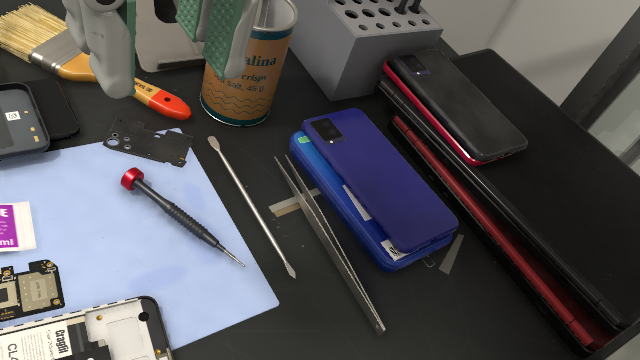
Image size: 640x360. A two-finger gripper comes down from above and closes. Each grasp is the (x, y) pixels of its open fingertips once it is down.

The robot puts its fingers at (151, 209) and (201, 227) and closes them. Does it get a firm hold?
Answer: No

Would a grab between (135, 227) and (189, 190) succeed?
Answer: Yes

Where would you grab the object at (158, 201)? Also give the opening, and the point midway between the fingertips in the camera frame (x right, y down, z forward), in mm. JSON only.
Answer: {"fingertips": [[170, 236], [195, 211]], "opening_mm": 32, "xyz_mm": [-105, 34, 420]}

